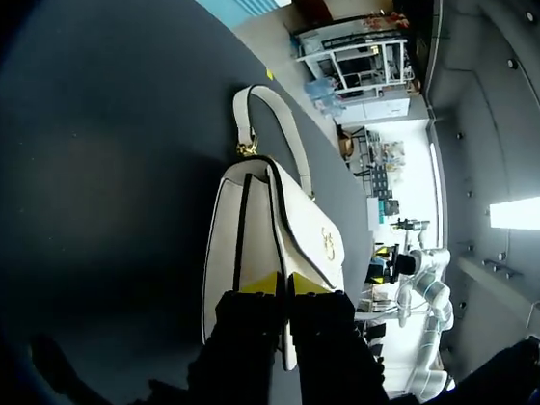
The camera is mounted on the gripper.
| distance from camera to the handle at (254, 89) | 19.7 cm |
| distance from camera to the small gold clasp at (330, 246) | 17.1 cm |
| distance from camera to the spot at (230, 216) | 14.9 cm |
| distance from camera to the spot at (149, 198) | 11.0 cm |
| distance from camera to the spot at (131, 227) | 9.7 cm |
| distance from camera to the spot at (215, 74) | 16.2 cm |
